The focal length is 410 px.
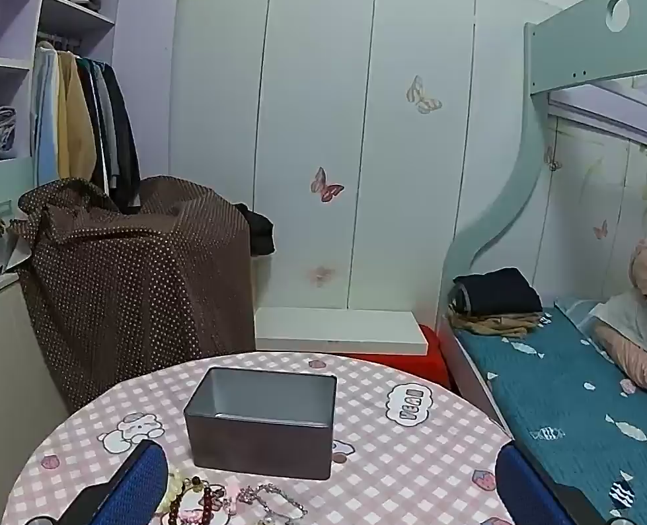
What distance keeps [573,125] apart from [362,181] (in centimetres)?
94.5

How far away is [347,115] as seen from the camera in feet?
4.809

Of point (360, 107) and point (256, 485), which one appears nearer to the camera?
point (256, 485)

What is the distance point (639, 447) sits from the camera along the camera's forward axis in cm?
72.4

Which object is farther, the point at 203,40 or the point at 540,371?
the point at 203,40

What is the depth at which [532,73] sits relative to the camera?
1.333 m

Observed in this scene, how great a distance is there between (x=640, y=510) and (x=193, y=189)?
1489 mm

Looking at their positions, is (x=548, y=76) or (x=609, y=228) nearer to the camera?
(x=548, y=76)

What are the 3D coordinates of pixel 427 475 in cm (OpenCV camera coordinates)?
(10.5, 21.1, 35.9)

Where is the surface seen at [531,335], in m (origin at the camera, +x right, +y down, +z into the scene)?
(0.758, 0.245, 1.339)

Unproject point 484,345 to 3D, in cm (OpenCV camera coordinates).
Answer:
(53.9, 26.5, 126.9)

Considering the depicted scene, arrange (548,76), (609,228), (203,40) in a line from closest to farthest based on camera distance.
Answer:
(548,76)
(203,40)
(609,228)

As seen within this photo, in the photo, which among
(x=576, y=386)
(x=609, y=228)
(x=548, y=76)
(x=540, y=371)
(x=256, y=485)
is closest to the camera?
(x=256, y=485)

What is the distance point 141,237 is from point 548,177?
1494 millimetres

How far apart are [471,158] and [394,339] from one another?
29.85 inches

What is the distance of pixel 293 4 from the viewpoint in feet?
4.430

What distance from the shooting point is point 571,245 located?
1539mm

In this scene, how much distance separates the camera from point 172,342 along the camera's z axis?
0.846 meters

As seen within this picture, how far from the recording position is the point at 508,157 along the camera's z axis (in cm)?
147.4

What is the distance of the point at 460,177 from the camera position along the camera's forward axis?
1505mm

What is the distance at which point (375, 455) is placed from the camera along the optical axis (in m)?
0.392

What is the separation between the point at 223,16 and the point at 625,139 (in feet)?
5.731

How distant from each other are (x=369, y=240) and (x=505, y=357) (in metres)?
0.681
